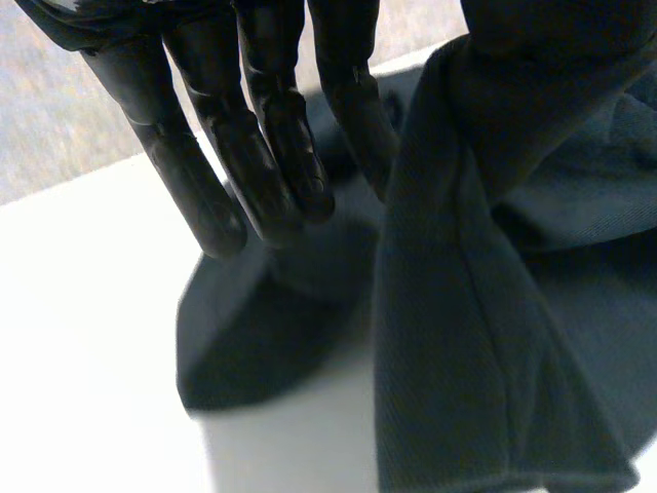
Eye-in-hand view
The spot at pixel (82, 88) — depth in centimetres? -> Approximately 58 cm.
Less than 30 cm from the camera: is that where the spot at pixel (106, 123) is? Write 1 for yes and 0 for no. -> 0
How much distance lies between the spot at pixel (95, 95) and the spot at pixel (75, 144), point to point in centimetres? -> Approximately 8 cm.
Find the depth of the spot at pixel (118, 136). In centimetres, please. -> Approximately 62 cm.
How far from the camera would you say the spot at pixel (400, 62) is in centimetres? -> Approximately 72 cm.
